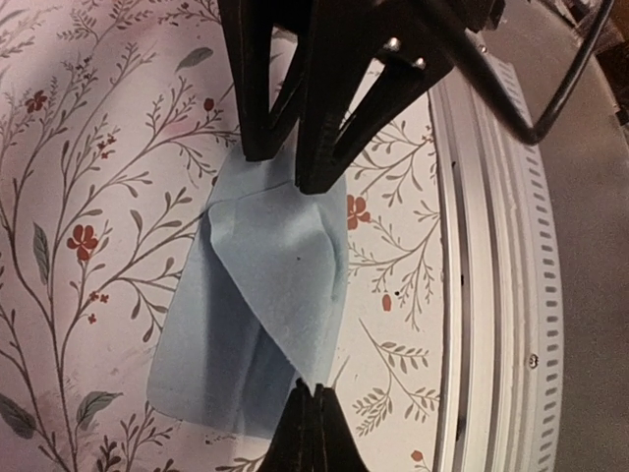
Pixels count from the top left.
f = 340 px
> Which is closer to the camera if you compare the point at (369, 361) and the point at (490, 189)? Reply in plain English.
When the point at (369, 361) and the point at (490, 189) are compared by distance to the camera, the closer is the point at (369, 361).
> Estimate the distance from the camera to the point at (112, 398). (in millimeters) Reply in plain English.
From the lens, the point at (112, 398) is about 111 mm away.
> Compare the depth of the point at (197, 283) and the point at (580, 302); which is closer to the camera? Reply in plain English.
Between the point at (580, 302) and the point at (197, 283), the nearer to the camera turns out to be the point at (197, 283).
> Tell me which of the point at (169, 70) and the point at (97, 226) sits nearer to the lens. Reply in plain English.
For the point at (169, 70) versus the point at (97, 226), closer to the camera is the point at (97, 226).
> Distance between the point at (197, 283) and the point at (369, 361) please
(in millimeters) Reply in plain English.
The real-world distance between the point at (197, 283) and the point at (369, 361) is approximately 88 mm.
